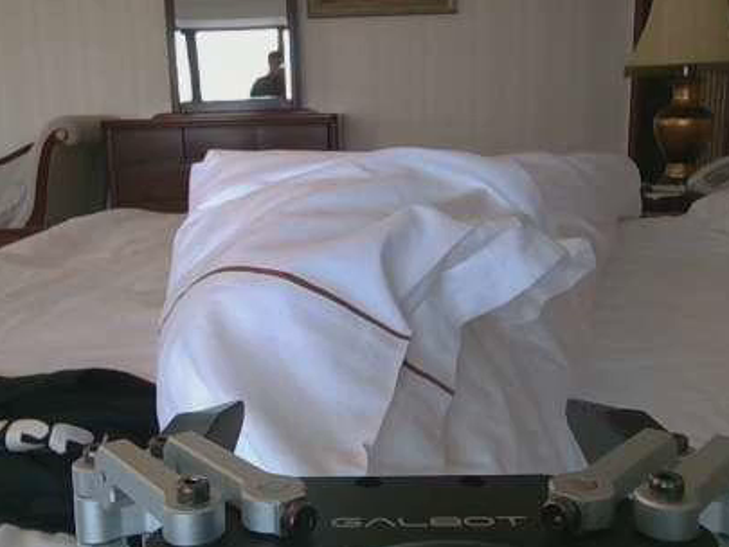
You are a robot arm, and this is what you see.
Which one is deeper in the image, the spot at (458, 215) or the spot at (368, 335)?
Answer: Farther: the spot at (458, 215)
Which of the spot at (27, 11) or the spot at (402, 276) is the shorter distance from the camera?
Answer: The closer one is the spot at (402, 276).
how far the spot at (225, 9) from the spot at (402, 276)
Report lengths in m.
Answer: The distance is about 3.563 meters.
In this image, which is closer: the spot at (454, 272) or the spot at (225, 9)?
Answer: I'd say the spot at (454, 272).
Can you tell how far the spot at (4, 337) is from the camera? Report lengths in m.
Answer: About 0.945 meters from the camera.
